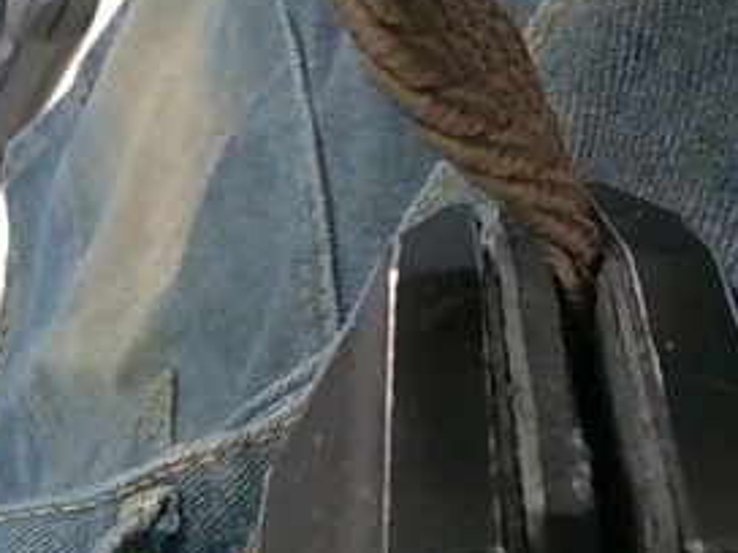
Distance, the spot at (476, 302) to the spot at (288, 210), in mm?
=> 132 millimetres
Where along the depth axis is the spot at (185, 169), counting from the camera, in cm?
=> 26.8 centimetres
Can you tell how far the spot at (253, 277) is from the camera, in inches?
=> 8.2 inches
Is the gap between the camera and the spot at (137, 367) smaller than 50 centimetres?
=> yes
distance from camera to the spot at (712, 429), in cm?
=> 6.2 centimetres
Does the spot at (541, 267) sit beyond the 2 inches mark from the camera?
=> yes
